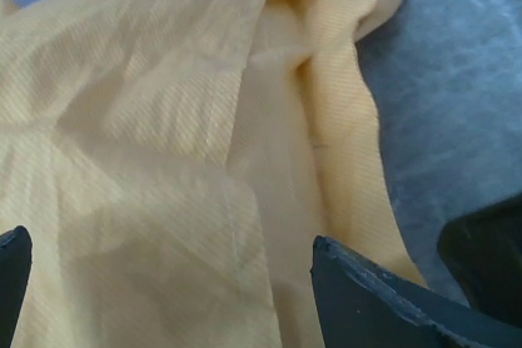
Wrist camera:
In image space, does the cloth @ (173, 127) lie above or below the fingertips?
above

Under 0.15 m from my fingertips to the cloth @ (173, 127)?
yes

